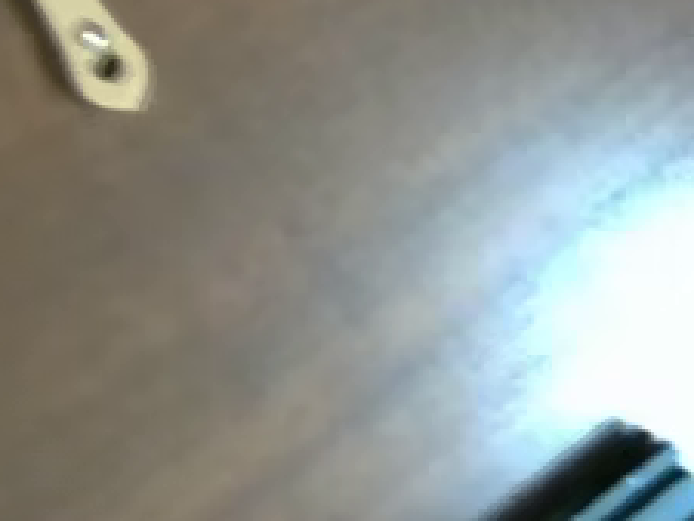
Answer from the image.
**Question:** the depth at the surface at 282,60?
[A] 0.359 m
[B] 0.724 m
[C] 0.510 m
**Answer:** [A] 0.359 m

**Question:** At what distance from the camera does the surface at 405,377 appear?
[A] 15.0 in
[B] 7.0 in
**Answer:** [A] 15.0 in

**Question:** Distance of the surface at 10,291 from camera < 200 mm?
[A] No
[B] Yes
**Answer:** [A] No

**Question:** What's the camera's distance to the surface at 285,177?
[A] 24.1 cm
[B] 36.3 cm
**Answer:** [B] 36.3 cm

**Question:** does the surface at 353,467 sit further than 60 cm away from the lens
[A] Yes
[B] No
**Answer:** [B] No

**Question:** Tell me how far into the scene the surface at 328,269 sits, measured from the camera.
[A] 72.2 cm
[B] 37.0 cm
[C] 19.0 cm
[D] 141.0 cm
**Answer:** [B] 37.0 cm

